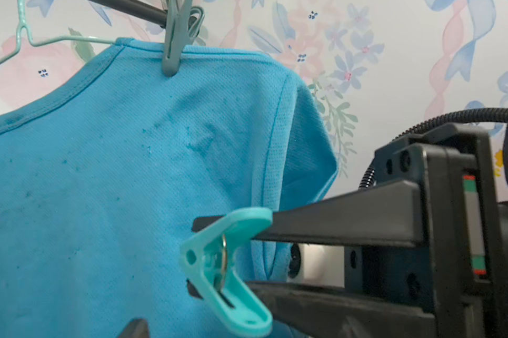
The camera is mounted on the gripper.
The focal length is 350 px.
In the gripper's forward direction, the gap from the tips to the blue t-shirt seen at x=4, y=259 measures 0.125 meters.
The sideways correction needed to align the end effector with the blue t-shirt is 0.173 meters left.
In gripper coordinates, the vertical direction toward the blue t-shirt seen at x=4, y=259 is down.
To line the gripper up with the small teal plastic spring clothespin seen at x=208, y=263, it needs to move 0.012 meters left.
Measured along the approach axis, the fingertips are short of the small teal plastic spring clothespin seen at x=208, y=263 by 0.023 meters.
